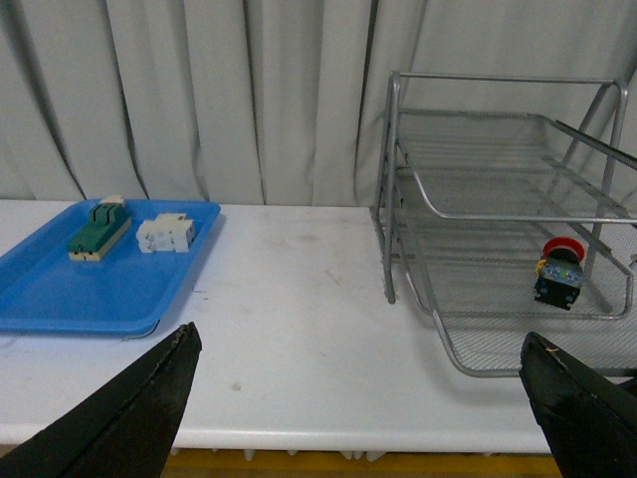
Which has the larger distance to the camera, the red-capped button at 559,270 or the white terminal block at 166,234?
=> The white terminal block
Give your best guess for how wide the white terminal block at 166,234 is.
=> 8.8 cm
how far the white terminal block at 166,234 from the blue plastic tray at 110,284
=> 10.8 cm
